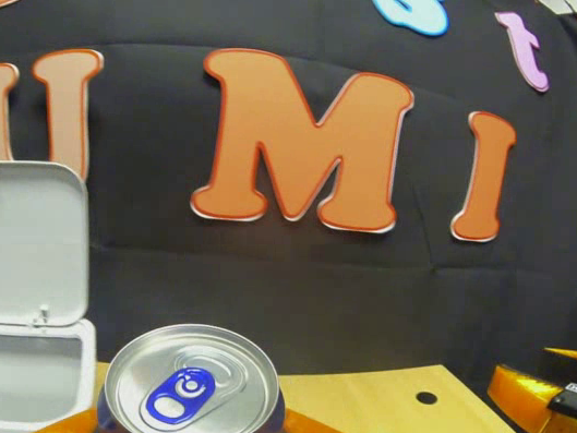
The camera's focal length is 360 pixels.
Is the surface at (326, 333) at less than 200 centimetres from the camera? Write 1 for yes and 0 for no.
1

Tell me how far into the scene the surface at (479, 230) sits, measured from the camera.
I'd say 0.722 metres.

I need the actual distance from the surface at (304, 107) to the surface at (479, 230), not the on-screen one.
Around 0.496 metres.

